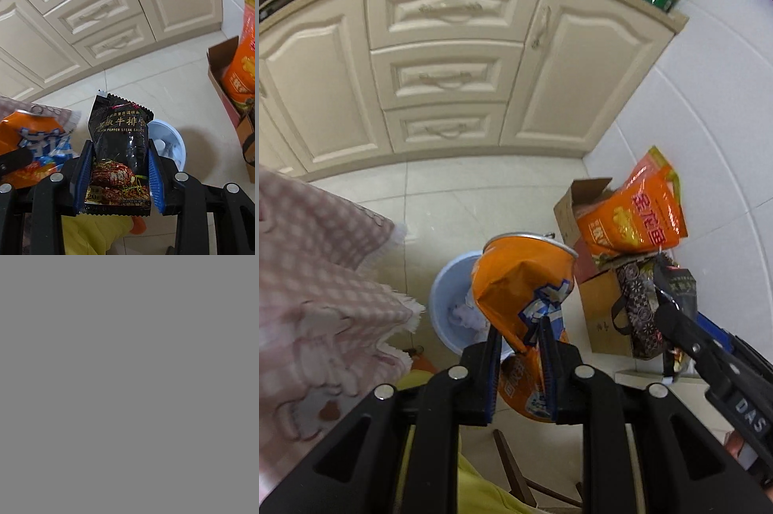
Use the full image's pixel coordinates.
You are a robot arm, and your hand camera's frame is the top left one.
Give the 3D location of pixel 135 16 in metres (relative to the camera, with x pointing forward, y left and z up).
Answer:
(0.677, -0.042, 0.502)

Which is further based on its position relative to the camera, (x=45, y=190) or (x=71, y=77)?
(x=71, y=77)

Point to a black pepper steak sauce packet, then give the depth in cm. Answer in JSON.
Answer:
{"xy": [119, 149], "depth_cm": 10.8}

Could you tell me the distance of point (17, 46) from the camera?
0.708m

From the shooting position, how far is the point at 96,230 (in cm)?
36.4

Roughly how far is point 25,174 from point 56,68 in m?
0.950

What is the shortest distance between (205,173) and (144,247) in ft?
1.415

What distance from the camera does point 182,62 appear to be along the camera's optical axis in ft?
2.802

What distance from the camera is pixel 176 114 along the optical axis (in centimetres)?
79.7

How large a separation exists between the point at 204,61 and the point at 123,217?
2.685 feet

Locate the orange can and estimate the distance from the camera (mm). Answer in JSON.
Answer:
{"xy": [27, 140], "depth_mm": 154}

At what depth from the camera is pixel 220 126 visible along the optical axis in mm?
702

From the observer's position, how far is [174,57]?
2.882 ft

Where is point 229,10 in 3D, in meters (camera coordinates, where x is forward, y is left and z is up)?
(0.587, -0.502, 0.530)

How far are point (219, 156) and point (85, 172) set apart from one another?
72.2 centimetres

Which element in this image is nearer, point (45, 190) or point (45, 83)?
point (45, 190)

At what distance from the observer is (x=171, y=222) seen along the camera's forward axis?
2.179ft

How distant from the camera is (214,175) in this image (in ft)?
2.158

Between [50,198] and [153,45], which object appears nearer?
[50,198]
